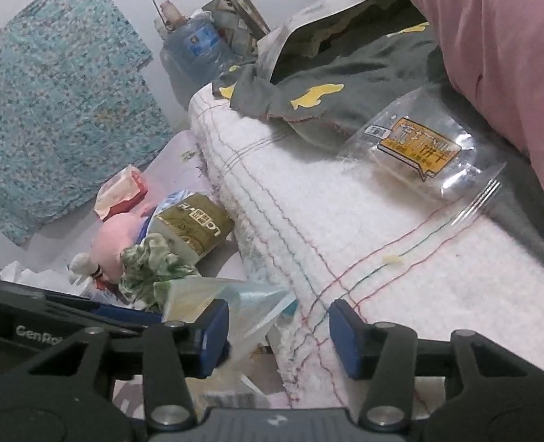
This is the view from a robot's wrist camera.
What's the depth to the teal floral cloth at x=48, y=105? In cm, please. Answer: approximately 154.5 centimeters
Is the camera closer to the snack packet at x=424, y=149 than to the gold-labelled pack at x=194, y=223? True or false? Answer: true
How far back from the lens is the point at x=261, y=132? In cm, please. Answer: approximately 38.2 centimeters
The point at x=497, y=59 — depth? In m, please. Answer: approximately 0.132 meters
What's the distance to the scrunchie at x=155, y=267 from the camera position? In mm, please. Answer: approximately 277 millimeters
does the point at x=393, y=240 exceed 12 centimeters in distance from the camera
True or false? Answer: true
